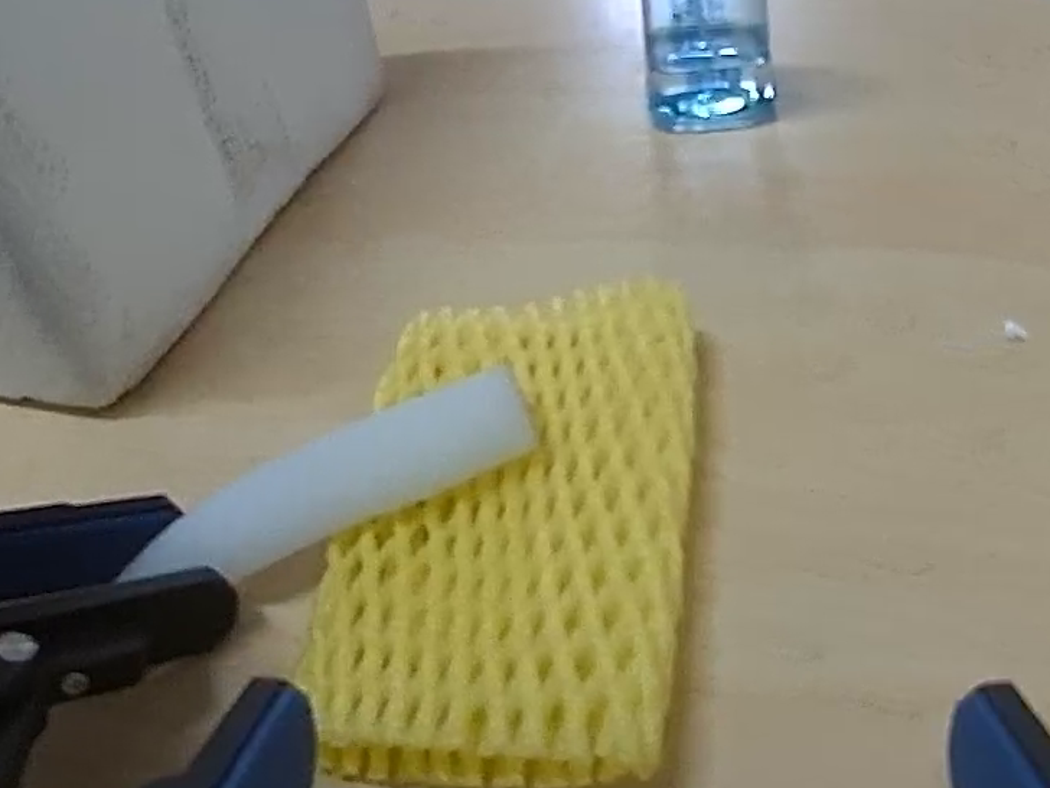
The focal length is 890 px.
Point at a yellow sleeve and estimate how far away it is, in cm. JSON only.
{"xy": [544, 578], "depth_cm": 15.1}
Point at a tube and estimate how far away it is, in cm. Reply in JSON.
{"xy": [371, 469], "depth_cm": 16.1}
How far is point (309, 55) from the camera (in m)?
0.257
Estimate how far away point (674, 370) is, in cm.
18.0
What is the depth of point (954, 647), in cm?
14.6
